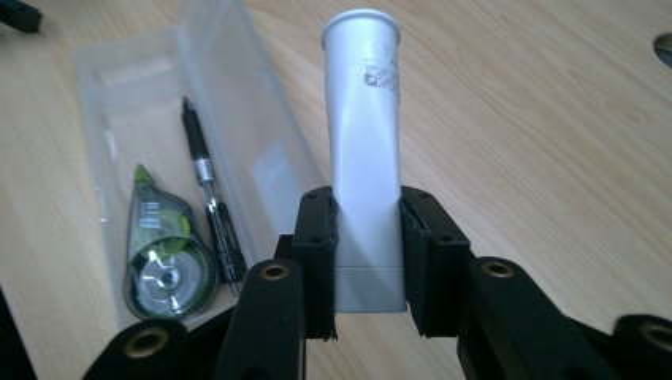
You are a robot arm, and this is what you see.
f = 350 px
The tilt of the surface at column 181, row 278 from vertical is 79°.
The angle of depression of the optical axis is 66°.
